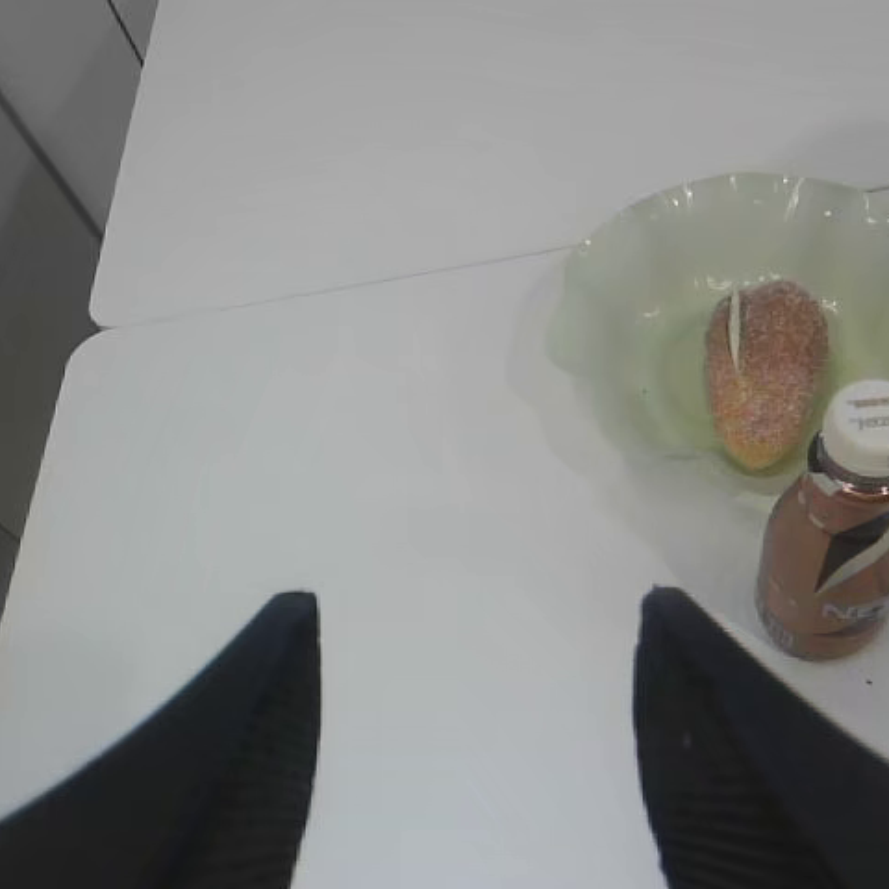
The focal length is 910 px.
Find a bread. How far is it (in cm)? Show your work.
Position in the image: (763, 347)
Edge pixels: (766, 284), (766, 467)
Size in pixels = 467 - 284 = 183 px
Real size ≈ 10.0 cm
Depth = focal length · real size / size in pixels = 910 · 10.0 / 183 = 49.7 cm
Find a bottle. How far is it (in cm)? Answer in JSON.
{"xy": [838, 545], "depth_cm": 34.8}
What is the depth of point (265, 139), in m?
0.755
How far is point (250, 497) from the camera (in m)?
0.542
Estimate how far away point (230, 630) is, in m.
0.492
